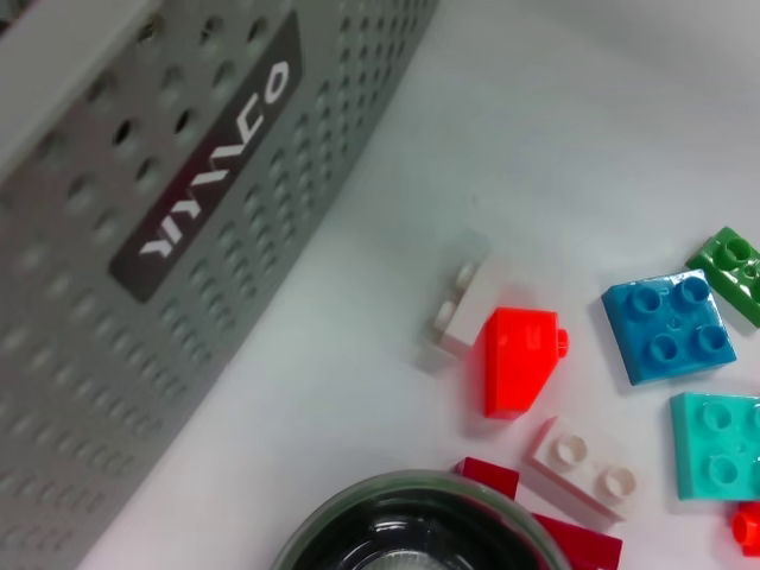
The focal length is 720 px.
> I'm wondering whether the blue block at (669, 329) is less wide than 1 cm. Return a boolean.
false
> Please tell me the depth of the blue block at (669, 329) as seen from the camera. Round it.
22 cm
> How long does the bright red block at (526, 341) measure from end to end? Round it.
3 cm
> dist the white block at (576, 456) to the bright red block at (526, 341)? Round it.
4 cm
